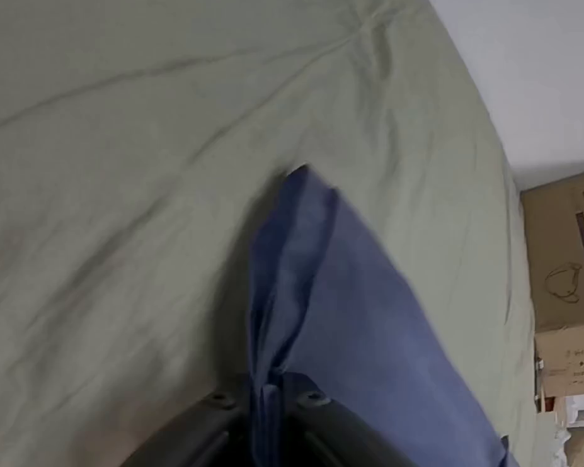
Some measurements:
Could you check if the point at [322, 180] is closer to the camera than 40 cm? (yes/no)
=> Yes.
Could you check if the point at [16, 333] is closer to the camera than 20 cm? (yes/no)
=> Yes.
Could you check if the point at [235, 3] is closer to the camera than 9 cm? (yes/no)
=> No.
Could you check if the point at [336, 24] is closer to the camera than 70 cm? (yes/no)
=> Yes.
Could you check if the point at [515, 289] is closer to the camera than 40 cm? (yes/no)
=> No.
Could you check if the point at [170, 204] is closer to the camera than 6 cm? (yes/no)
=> No.
